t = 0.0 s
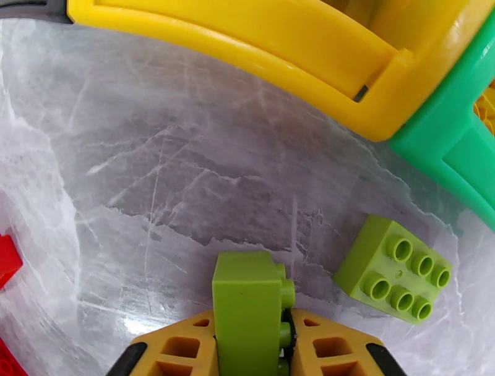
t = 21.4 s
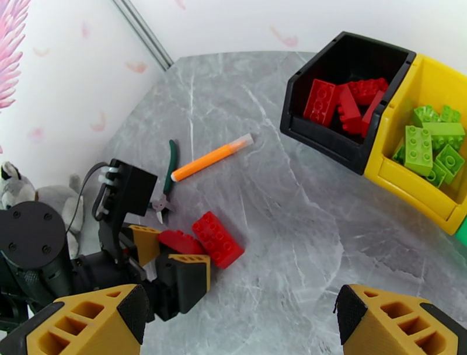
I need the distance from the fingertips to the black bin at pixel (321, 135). I'd put it at 215 millimeters.
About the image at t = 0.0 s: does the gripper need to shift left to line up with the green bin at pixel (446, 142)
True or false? false
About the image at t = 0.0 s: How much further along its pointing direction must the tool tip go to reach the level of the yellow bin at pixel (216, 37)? Around 16 millimeters forward.
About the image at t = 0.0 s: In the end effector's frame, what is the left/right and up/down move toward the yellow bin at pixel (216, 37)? Translate 13 millimeters left and 93 millimeters up.
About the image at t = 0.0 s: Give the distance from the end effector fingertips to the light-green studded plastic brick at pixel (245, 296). Distance is 33 millimeters.
